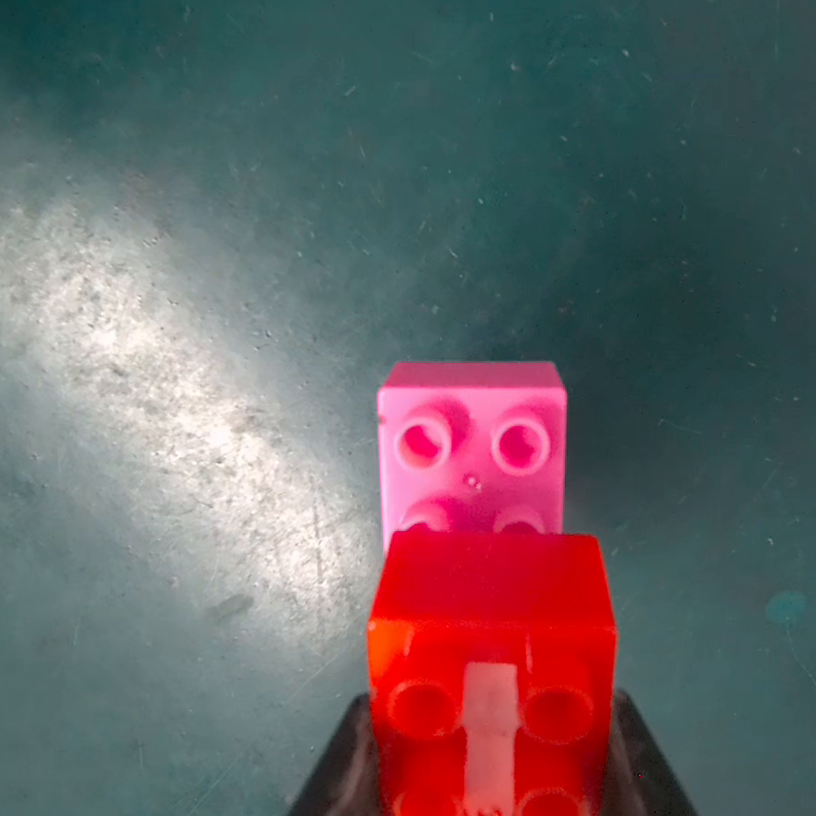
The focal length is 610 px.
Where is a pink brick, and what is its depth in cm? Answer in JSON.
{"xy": [469, 433], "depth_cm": 10.1}
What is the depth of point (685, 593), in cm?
22.3
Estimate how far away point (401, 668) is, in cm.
8.0
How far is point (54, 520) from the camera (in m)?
0.215
